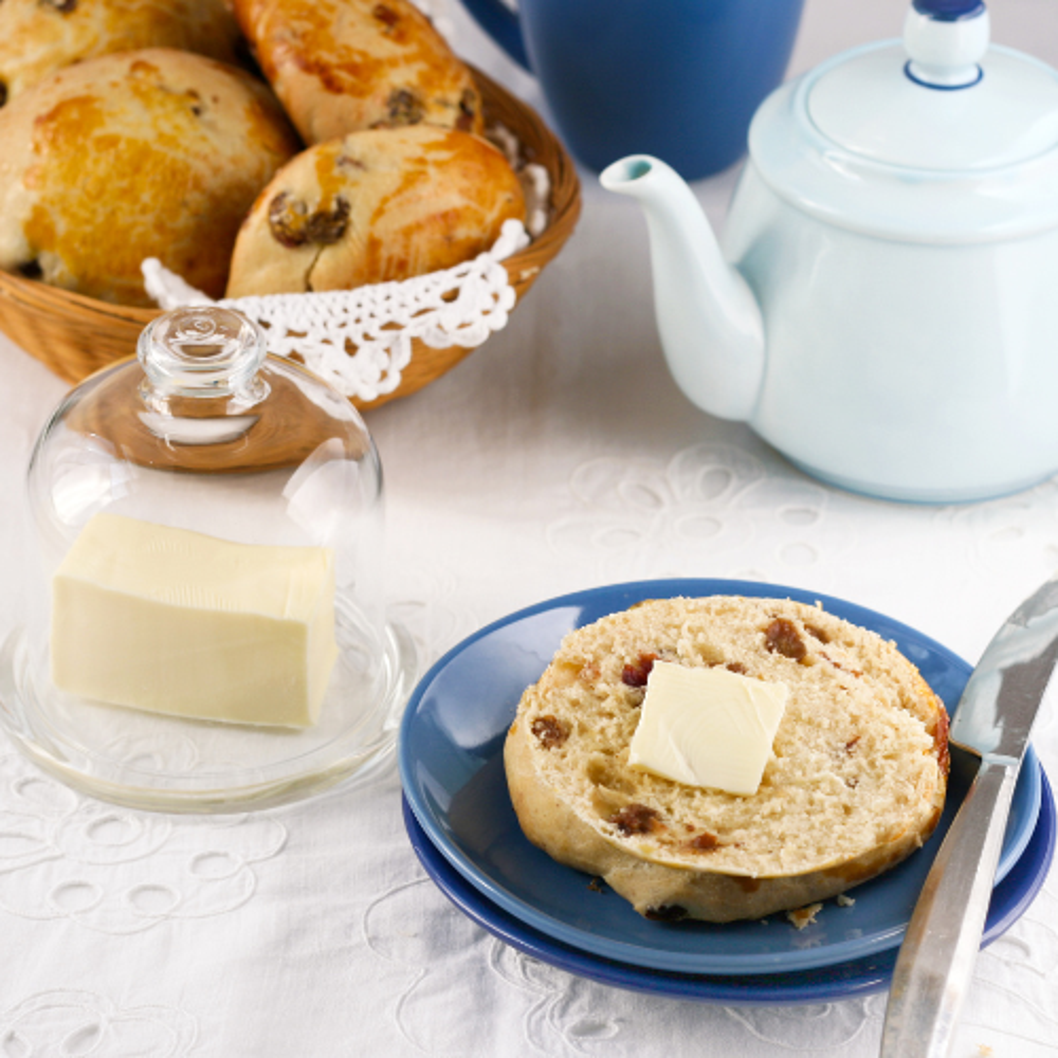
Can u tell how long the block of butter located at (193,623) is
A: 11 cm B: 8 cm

B

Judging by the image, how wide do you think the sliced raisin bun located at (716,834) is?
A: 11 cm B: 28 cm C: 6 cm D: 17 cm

A

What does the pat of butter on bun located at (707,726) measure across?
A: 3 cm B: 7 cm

A

